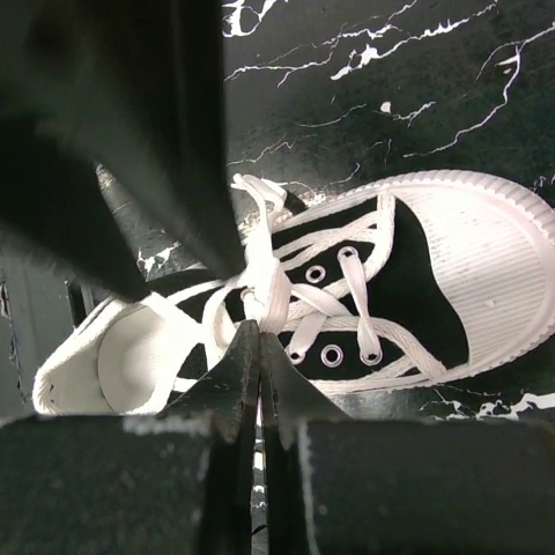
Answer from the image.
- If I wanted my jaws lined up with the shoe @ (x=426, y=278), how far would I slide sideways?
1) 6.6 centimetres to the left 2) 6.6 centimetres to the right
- 2)
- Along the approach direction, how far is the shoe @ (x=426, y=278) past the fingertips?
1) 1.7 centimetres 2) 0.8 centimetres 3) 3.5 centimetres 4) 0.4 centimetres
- 3)
